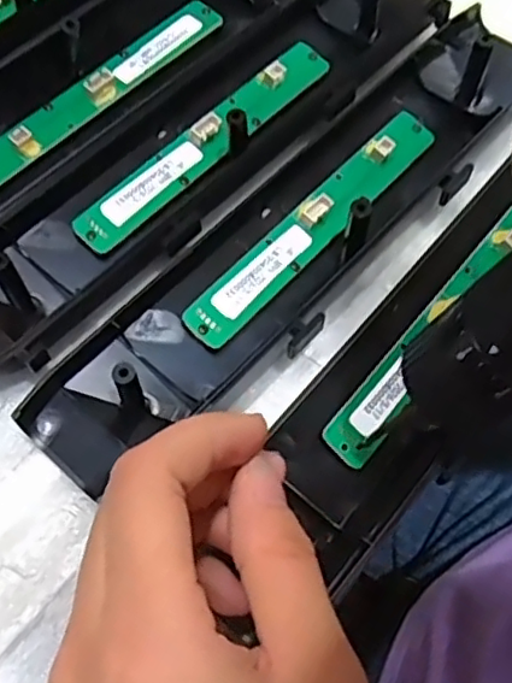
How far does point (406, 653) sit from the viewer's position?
0.403m

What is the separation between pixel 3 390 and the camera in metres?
0.256

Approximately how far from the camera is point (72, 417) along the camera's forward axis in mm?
246

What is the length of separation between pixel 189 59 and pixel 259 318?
13.1cm

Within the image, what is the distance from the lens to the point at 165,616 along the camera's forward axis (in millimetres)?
141

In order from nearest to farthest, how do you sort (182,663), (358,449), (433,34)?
(182,663) → (358,449) → (433,34)

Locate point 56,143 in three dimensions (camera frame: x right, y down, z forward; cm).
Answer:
(-8.4, -8.2, 29.4)

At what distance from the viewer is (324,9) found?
0.342 m

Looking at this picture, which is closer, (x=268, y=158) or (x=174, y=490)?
(x=174, y=490)

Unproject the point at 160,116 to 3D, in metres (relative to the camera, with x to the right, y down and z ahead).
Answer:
(-0.042, -0.097, 0.308)

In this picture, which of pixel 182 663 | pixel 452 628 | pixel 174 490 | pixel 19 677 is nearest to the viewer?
pixel 182 663

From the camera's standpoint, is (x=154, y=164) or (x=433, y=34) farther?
(x=433, y=34)

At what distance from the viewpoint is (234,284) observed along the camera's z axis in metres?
0.271

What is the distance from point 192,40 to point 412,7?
0.349 feet

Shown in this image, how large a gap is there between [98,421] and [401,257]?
14.1 cm

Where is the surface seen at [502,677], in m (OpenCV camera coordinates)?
(0.115, 0.157, 0.331)

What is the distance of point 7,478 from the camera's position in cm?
23.9

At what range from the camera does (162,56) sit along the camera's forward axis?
1.042ft

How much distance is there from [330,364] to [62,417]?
0.336ft

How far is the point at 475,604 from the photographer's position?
1.204 ft

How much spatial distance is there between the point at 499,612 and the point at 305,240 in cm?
21.3

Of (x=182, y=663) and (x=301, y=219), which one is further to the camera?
(x=301, y=219)

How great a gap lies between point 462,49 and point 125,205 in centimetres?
17.5
